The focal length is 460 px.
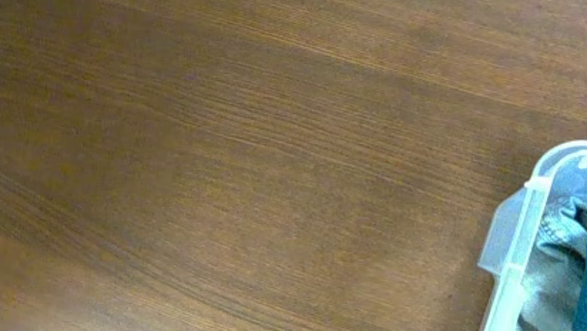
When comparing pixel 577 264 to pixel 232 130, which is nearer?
pixel 577 264

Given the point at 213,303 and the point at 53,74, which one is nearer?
the point at 213,303

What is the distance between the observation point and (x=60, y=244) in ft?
1.53

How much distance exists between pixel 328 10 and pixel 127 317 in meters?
0.37

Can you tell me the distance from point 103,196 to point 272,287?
20.2 cm

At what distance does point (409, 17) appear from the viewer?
468mm

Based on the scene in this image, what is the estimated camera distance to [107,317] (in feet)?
1.47

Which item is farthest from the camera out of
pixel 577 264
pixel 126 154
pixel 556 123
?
pixel 126 154

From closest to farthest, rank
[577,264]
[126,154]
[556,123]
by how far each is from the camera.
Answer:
[577,264]
[556,123]
[126,154]

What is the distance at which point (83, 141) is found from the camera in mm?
486

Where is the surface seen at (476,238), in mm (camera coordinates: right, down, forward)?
(164, 66, 420)

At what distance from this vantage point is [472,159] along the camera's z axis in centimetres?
43.4

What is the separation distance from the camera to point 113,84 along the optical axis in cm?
49.5

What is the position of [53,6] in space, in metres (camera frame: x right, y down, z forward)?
(-0.273, -0.180, 0.523)

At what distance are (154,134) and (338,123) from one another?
0.620 feet

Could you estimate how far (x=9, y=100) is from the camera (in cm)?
50.8

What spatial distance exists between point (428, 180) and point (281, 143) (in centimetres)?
14.3

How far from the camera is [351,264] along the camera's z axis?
0.43m

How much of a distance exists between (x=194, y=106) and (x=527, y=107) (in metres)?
0.32

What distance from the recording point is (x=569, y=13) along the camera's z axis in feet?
1.48

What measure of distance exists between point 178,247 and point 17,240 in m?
0.18

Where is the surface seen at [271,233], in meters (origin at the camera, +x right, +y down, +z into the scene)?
(-0.022, 0.066, 0.443)

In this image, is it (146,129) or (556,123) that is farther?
(146,129)
